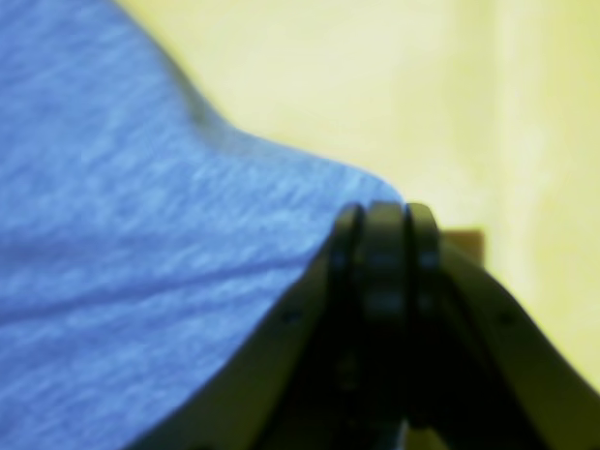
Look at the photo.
**For this image, determine the depth of the point at <329, 61>. (Unit: mm)**
139

**Could you work out the distance between the point at <329, 61> and the point at <573, 50> in mm?**
71

**Between the point at <418, 156> and the point at <343, 131>, how far is it in mm?**
21

**Along the viewing direction, how far away is the point at <418, 156> in mm?**
138

**What's the camera's distance to the point at <405, 66> in mm?**
140

**What depth would a depth sensor at the camera report for the point at <421, 171> in mm?**
138

**Tell me the distance between the point at <421, 171> and the point at <405, 66>. (Unit: mm)**
28

**Along the viewing direction, how far away is the point at <407, 20> in mm?**
142

